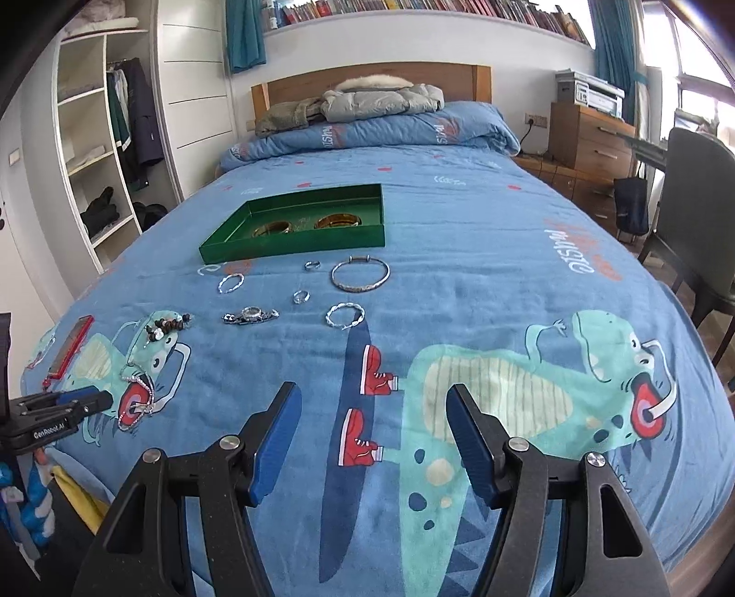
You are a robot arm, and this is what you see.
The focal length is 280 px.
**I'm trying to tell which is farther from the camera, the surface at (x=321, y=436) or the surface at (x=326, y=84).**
The surface at (x=326, y=84)

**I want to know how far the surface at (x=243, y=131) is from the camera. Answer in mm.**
1625 mm

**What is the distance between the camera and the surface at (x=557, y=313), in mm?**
264 mm

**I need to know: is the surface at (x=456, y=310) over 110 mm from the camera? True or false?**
True

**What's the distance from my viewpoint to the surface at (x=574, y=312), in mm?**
262 mm

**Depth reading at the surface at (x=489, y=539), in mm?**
131 mm

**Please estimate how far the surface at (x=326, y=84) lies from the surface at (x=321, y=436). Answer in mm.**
1942 mm

